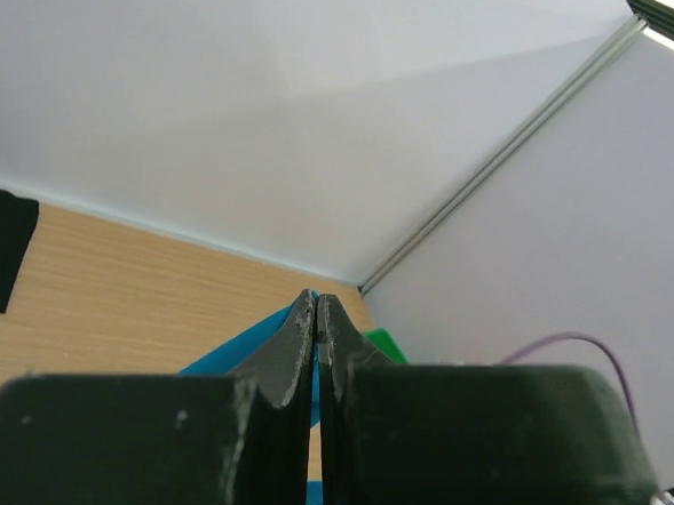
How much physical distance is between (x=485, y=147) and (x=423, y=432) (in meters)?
1.181

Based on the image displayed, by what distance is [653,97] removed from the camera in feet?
3.022

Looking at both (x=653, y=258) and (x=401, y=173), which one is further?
(x=401, y=173)

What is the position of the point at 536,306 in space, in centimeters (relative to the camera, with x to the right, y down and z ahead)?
(43.6, 11.9, 98.9)

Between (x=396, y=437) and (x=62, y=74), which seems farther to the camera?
(x=62, y=74)

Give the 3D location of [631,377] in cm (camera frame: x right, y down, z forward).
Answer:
(54.0, 23.0, 82.8)

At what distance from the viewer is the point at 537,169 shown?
1.070 metres

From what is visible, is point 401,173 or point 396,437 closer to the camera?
point 396,437

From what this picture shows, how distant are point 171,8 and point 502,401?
31.69 inches

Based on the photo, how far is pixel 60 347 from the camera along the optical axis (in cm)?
65.4

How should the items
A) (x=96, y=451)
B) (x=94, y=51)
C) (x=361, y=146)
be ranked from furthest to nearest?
(x=361, y=146) > (x=94, y=51) > (x=96, y=451)

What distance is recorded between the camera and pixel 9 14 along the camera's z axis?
0.624 m

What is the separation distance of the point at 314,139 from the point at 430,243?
47.9 cm

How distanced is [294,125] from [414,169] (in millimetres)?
343

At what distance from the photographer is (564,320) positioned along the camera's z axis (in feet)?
3.079

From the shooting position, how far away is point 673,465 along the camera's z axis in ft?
2.482

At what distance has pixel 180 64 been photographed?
2.453 ft

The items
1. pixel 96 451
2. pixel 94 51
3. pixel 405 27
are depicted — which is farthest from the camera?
pixel 405 27

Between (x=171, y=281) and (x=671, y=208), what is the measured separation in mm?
971

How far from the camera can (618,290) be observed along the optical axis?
0.878 meters

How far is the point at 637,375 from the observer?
821mm

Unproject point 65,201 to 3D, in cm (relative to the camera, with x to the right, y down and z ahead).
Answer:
(-52.3, -9.8, 84.9)

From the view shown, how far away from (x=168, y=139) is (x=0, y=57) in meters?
0.274
